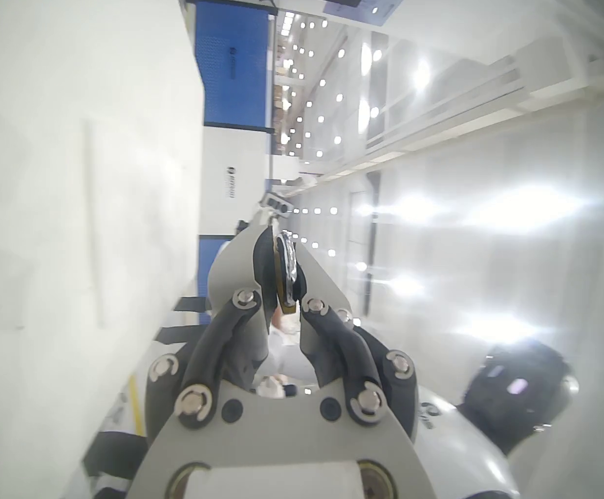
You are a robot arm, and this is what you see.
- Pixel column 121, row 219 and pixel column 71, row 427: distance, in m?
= 0.203
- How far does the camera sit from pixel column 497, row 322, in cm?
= 255.6
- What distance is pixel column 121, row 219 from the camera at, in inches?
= 9.9
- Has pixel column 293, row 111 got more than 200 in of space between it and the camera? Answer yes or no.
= yes
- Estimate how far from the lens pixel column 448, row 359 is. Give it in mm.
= 3025
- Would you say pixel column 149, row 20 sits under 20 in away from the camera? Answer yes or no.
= yes
